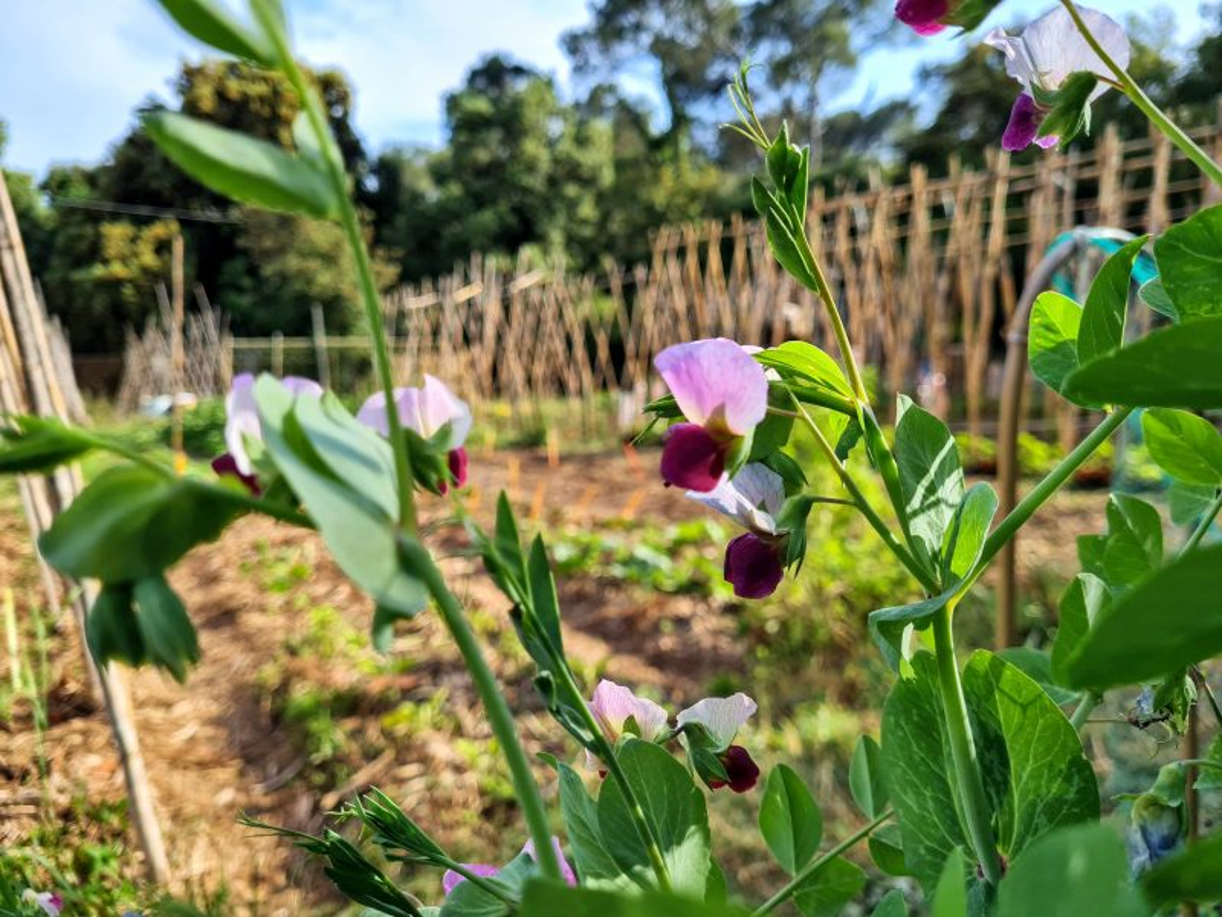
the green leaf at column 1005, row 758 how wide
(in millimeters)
48 mm
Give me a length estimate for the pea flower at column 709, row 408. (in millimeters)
34 mm
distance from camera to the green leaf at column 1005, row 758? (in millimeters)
258 mm
